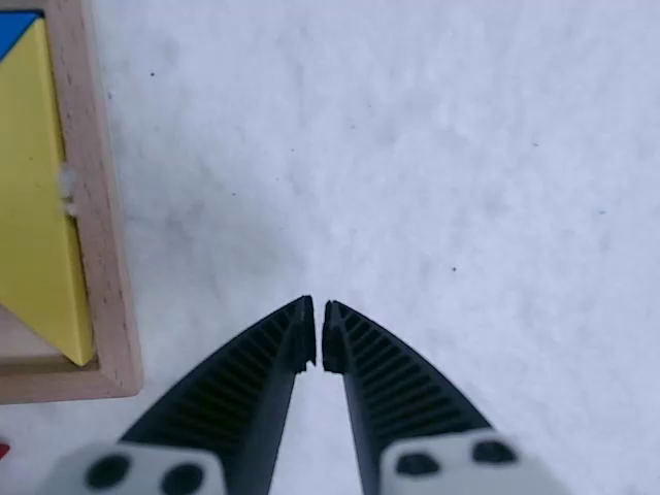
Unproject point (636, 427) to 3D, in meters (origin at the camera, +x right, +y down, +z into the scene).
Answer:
(0.106, 0.064, 0.166)

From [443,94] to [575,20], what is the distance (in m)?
0.04

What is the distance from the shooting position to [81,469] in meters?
0.07

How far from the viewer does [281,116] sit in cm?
13.7

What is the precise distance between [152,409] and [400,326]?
85 mm

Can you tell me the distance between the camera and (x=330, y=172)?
0.14 metres

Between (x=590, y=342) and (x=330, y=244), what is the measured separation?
0.10 m

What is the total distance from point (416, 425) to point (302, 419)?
3.10 inches

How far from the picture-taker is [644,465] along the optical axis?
0.557 feet

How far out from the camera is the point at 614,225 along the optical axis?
0.494 ft

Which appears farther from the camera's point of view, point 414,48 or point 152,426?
point 414,48

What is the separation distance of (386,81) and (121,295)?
0.10m

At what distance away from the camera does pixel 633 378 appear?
162 mm

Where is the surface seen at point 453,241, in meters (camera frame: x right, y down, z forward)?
(0.036, -0.002, 0.148)

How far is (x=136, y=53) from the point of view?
13.1cm

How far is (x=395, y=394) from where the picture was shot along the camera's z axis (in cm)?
9.4

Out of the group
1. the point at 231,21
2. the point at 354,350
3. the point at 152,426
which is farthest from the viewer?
the point at 231,21

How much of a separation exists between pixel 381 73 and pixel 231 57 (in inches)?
1.70

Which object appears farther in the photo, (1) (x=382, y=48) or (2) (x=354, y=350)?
(1) (x=382, y=48)

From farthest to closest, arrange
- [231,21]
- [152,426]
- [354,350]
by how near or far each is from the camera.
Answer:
[231,21] > [354,350] > [152,426]

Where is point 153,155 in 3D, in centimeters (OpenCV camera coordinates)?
(-5.5, -2.7, 13.6)

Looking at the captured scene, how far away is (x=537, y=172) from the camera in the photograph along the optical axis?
146mm
